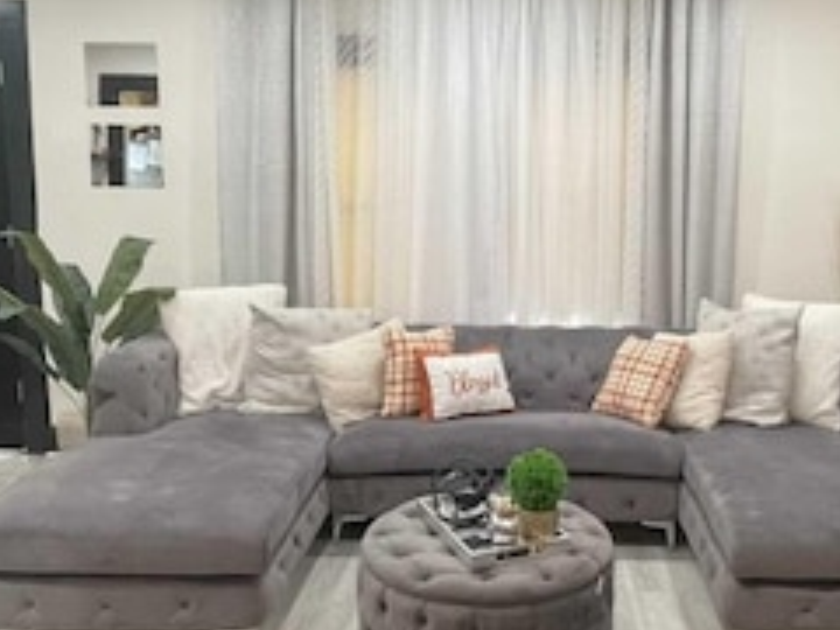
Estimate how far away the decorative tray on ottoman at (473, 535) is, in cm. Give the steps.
Edges: (419, 497), (513, 560)
True span ~ 31.4 cm
Span in the image = sqrt((513 - 419)**2 + (560 - 497)**2) = 113 px
Focal length ~ 860 px
Distance = focal length * true span / span in the image = 860 * 31.4 / 113 = 239.0 cm
